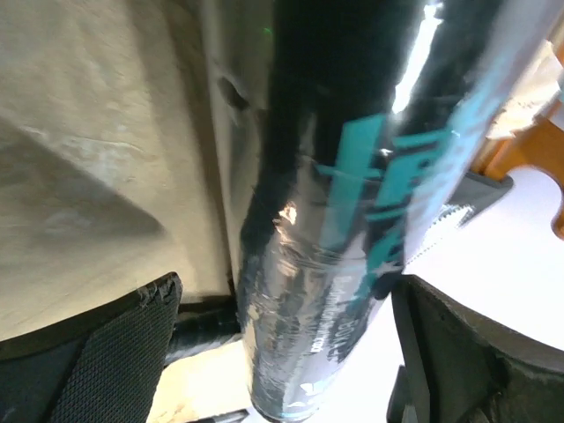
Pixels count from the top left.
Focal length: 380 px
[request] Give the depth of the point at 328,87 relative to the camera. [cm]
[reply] 6.2 cm
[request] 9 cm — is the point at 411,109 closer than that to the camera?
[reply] yes
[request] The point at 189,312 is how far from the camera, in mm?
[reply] 223 mm
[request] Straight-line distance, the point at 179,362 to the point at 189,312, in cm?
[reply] 9.2 cm
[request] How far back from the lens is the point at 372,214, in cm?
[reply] 8.3 cm
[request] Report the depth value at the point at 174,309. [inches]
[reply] 5.4 in
